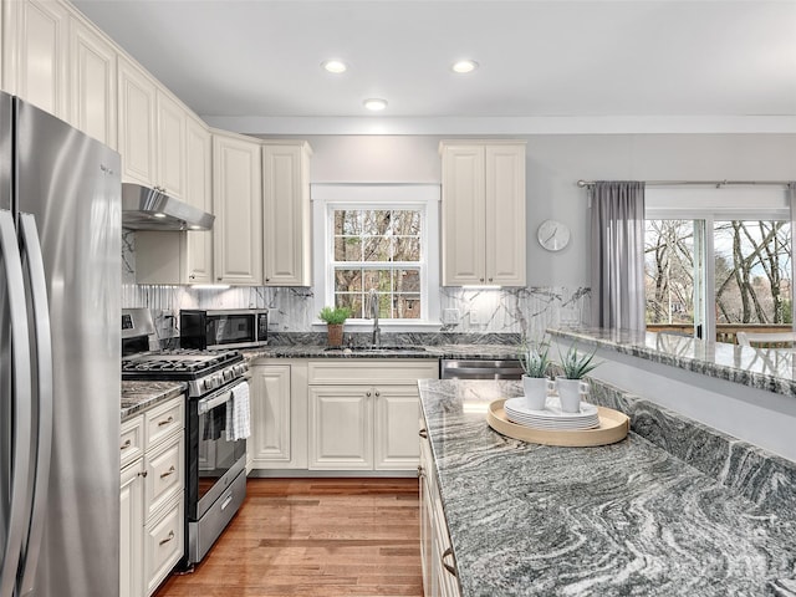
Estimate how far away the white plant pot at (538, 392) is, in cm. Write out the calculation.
Opposite edges: (538, 377), (538, 410)
Actual span ≈ 9.3 cm
Apparent span = 410 - 377 = 33 px
Focal length ≈ 480 px
Distance from the camera = focal length * actual span / apparent span = 480 * 9.3 / 33 = 135.3 cm
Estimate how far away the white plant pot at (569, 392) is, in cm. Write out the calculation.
Opposite edges: (571, 378), (571, 413)
Actual span ≈ 9.5 cm
Apparent span = 413 - 378 = 35 px
Distance from the camera = focal length * actual span / apparent span = 480 * 9.5 / 35 = 130.3 cm
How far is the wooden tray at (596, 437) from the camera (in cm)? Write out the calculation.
Opposite edges: (486, 419), (629, 430)
Actual span ≈ 36.9 cm
Apparent span = sqrt((629 - 486)^2 + (430 - 419)^2) = 143 px
Distance from the camera = focal length * actual span / apparent span = 480 * 36.9 / 143 = 123.9 cm
